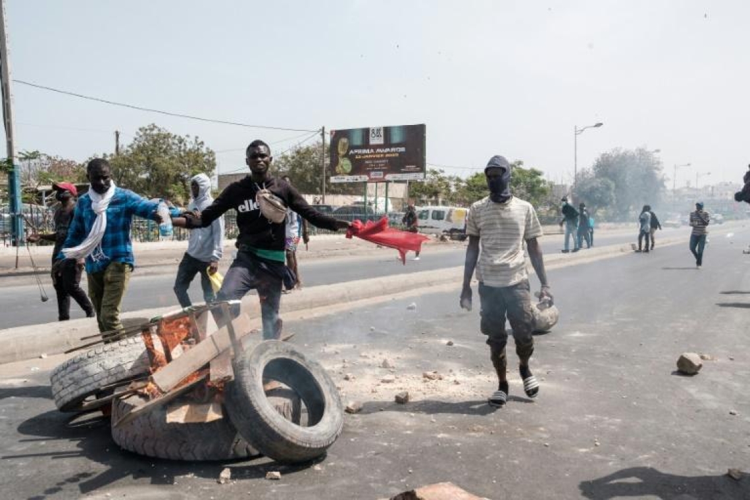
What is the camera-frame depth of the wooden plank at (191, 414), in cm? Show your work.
Opposite edges: (165, 414), (222, 411)
Actual size across the view ≈ 30.9 cm
Size in pixels = sqrt((222 - 165)^2 + (414 - 411)^2) = 57 px
Focal length ≈ 650 px
Distance = focal length * actual size / size in pixels = 650 * 30.9 / 57 = 352.4 cm
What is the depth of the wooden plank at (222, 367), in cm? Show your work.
Opposite edges: (223, 351), (223, 379)
Actual size across the view ≈ 15.2 cm
Size in pixels = 379 - 351 = 28 px
Distance = focal length * actual size / size in pixels = 650 * 15.2 / 28 = 352.9 cm
